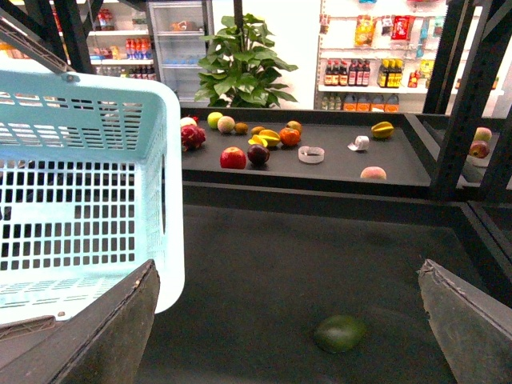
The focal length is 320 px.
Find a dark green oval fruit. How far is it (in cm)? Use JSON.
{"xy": [340, 333], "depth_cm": 53.0}
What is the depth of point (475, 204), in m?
0.829
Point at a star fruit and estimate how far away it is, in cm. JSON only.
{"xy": [268, 138], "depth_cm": 131.1}
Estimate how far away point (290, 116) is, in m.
1.590
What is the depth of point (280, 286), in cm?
67.8
